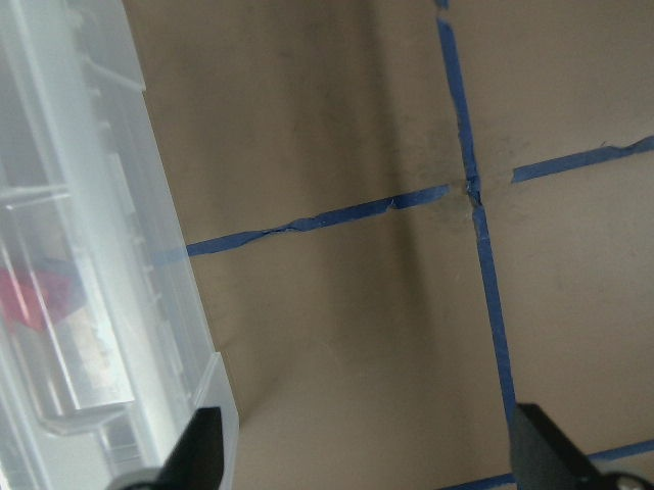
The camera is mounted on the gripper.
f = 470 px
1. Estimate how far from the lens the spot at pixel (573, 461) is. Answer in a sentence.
Measured from the camera, the spot at pixel (573, 461) is 11.1 cm away.
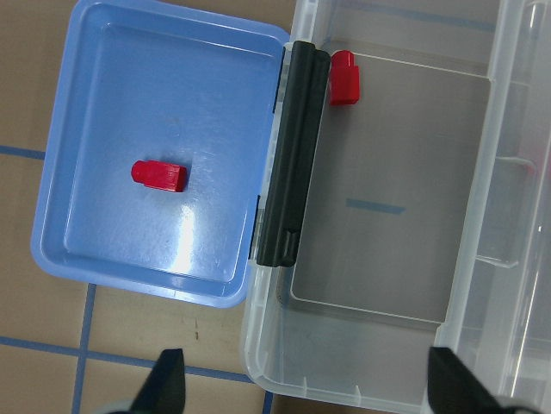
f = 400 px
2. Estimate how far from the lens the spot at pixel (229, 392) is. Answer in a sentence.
Measured from the camera, the spot at pixel (229, 392) is 49.7 cm away.
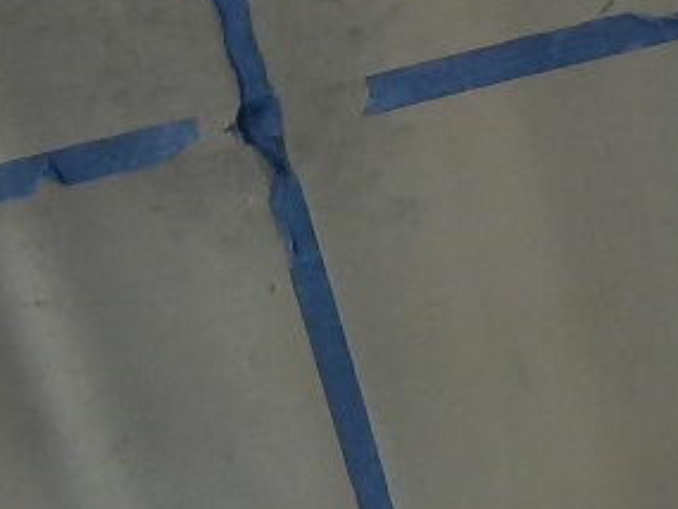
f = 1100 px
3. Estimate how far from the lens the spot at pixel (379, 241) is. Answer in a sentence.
Measured from the camera, the spot at pixel (379, 241) is 30.5 cm away.
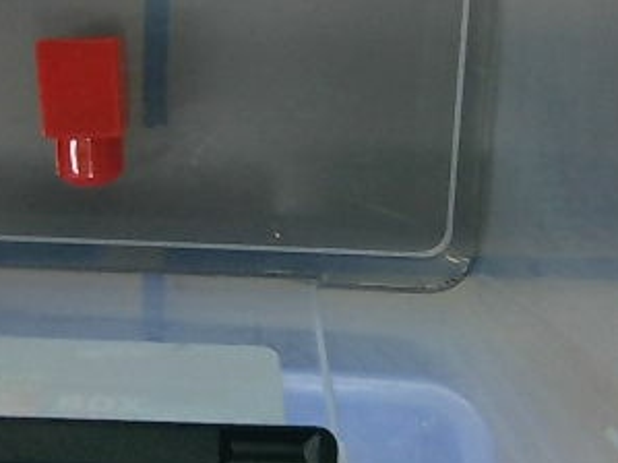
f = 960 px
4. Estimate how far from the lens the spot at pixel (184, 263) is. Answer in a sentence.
Measured from the camera, the spot at pixel (184, 263) is 41.0 cm away.
